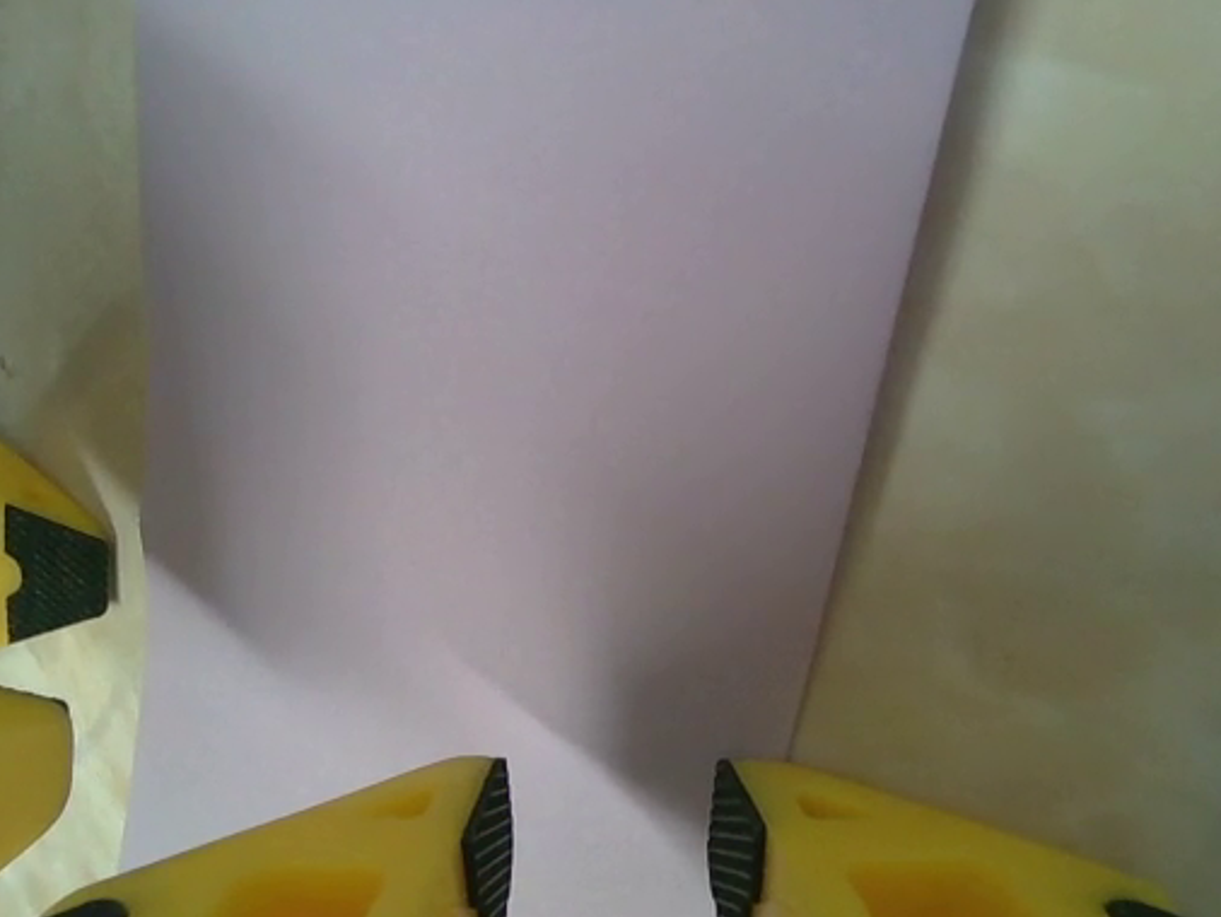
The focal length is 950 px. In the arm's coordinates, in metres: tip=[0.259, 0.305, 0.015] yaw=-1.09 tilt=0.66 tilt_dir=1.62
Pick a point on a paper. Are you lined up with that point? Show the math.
Paper: at (541, 150)
Going straight down, the gripper lands at: (650, 778)
Gap right in the image ≈ -0.011 m
Gap up in the image ≈ 0.062 m
Image right, in the arm's axes = (cos(yaw), sin(yaw)) = (cos(-1.09), sin(-1.09)) = (0.462, -0.887)
Image up, in the arm's axes = (-sin(yaw), cos(yaw)) = (0.887, 0.462)
Move = gap right × image right + gap up × image up = -0.011 × (0.462, -0.887) + 0.062 × (0.887, 0.462) = (0.050, 0.038) m
Target = tip + move = (0.259, 0.305) + (0.050, 0.038) = (0.309, 0.343) m
Length of the move = √(0.050² + 0.038²) = 0.063 m
Lined up (within 0.02 m)? 0.063 ≥ 0.02, so no
